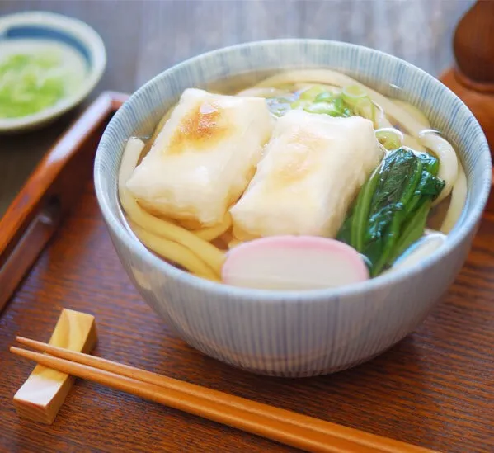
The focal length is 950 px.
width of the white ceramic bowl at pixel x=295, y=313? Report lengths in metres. ~0.132 metres
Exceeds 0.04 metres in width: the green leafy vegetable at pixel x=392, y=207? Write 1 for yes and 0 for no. 0
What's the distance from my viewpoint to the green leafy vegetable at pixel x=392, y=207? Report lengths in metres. ~0.364 metres
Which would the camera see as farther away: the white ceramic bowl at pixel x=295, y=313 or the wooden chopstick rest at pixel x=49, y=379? the wooden chopstick rest
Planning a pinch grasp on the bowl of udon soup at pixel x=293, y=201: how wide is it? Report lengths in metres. ~0.147 metres
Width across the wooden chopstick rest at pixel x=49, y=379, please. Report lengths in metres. ~0.015 metres
